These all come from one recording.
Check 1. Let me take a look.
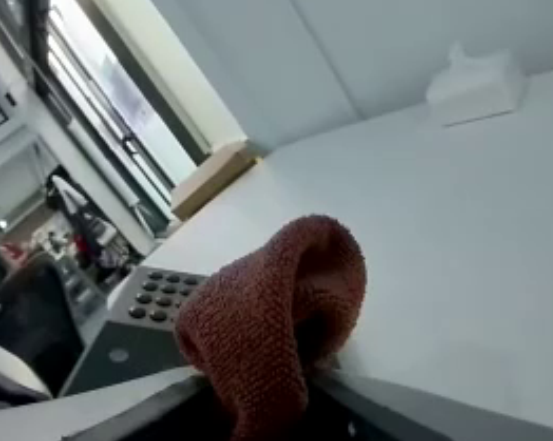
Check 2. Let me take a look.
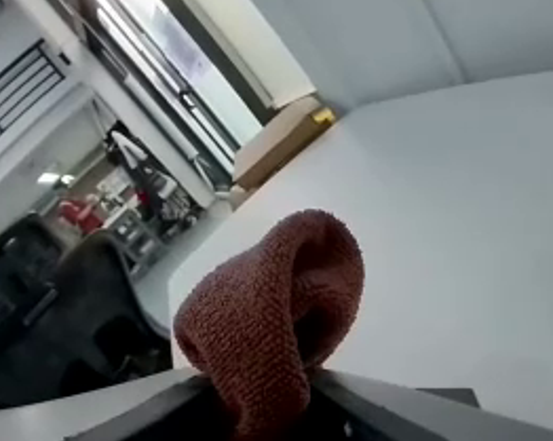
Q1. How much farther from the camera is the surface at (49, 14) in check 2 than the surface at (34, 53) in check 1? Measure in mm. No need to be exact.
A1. 631 millimeters

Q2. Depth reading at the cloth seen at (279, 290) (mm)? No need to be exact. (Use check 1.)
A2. 85 millimeters

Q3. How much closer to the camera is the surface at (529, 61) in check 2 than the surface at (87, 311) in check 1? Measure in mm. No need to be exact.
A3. 2875 millimeters

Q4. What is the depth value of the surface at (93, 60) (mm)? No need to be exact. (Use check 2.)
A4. 3340 millimeters

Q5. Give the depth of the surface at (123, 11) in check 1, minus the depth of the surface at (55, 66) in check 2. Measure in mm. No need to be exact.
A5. -2304 millimeters

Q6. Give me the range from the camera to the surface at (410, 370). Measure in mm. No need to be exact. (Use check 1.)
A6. 174 millimeters

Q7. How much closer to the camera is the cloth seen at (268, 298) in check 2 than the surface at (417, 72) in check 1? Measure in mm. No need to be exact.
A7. 434 millimeters

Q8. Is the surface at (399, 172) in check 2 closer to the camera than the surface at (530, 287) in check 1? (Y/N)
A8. N

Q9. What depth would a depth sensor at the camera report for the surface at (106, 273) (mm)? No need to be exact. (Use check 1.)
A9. 3535 millimeters

